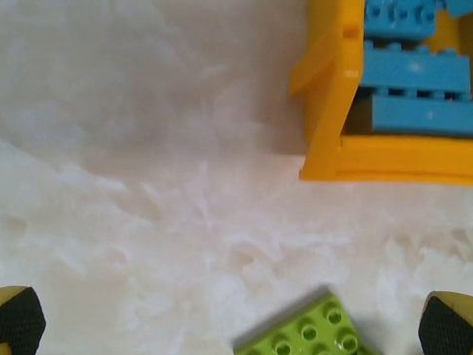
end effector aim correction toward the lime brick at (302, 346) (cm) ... right: 4 / down: 10
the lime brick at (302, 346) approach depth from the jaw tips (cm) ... 7
